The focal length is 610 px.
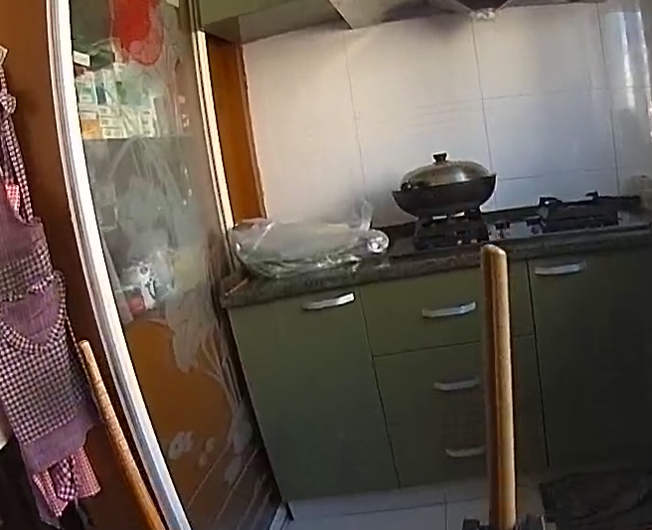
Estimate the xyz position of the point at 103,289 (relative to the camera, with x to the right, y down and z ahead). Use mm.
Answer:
(-465, 32, 1219)

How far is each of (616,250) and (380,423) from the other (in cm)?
84.9

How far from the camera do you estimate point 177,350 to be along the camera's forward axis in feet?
5.006

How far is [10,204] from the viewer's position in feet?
3.985

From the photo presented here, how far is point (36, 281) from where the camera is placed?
3.993 ft

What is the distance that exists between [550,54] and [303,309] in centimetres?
123.6

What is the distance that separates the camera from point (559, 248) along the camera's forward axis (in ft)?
5.156

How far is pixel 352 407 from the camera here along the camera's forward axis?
1778 mm

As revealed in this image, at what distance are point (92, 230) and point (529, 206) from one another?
1478mm

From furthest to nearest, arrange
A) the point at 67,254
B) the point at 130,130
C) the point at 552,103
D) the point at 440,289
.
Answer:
the point at 552,103
the point at 440,289
the point at 130,130
the point at 67,254

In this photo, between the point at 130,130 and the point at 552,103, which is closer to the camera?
the point at 130,130

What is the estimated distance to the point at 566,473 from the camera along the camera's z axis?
1.722m

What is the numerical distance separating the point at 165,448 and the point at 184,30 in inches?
48.57

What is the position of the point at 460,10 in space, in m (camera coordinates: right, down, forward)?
(0.398, -0.878, 1.928)

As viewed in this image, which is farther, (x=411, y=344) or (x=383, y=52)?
(x=383, y=52)

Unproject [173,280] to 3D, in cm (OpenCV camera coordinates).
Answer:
(-40.1, 2.8, 157.6)

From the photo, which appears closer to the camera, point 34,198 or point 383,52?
point 34,198

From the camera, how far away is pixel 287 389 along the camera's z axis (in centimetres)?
180.5

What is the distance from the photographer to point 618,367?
1.593 meters

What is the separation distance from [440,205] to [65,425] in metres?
1.195

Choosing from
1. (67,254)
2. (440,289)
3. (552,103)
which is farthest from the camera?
(552,103)

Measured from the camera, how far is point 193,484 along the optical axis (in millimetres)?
1430

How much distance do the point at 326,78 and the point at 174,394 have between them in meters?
1.247
